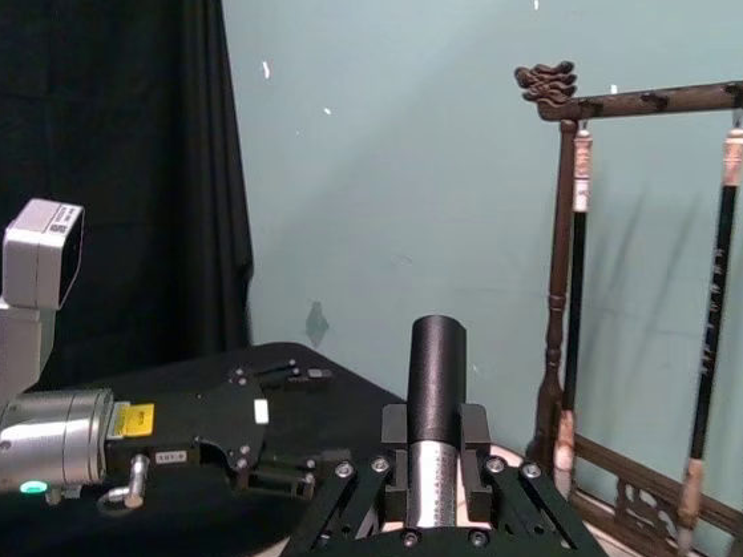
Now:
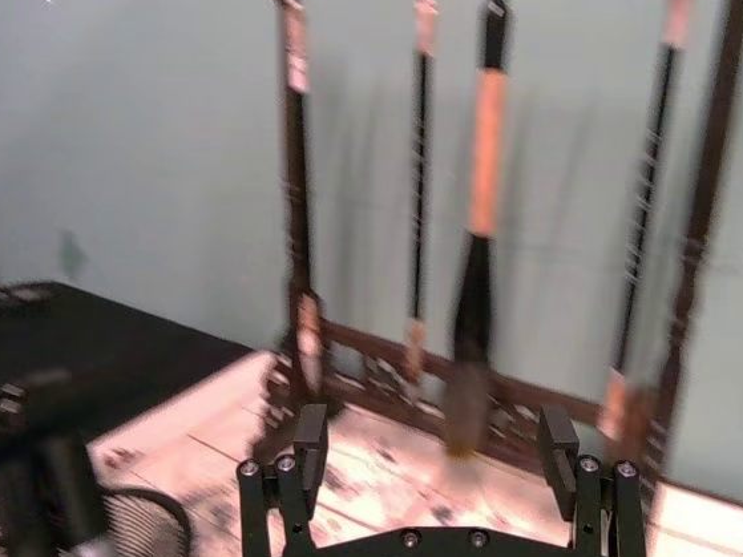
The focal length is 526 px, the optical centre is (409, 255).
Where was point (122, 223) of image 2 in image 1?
[364, 299]
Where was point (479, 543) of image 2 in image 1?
on the gripper
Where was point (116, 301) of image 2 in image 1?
[351, 368]
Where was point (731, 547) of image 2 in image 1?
out of view
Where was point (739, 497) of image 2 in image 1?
out of view
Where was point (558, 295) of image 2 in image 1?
out of view
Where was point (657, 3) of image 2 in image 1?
out of view
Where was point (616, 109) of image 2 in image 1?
out of view
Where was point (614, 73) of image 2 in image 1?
out of view
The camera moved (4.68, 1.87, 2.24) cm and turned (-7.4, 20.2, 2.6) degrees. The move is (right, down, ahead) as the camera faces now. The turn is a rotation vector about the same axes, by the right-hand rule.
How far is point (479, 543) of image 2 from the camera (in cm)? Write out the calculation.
Same point in image 1: it moves with the camera, so can't triangulate
Depth by eye ≈ 11.1 cm
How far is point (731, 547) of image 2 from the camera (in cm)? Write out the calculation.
Same point in image 1: out of view, so can't triangulate
Depth by eye ≈ 34.1 cm
